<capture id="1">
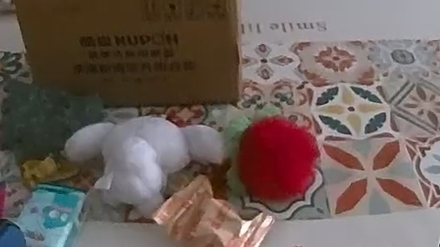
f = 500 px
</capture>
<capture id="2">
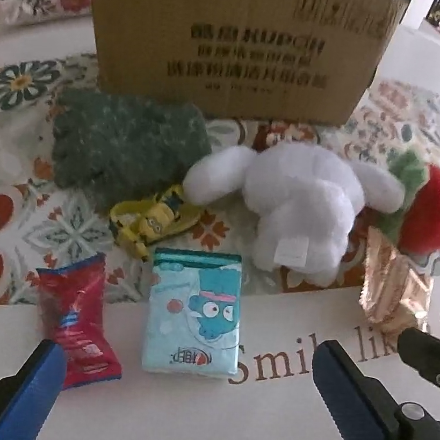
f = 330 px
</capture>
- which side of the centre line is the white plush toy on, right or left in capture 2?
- right
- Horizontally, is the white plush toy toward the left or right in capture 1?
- left
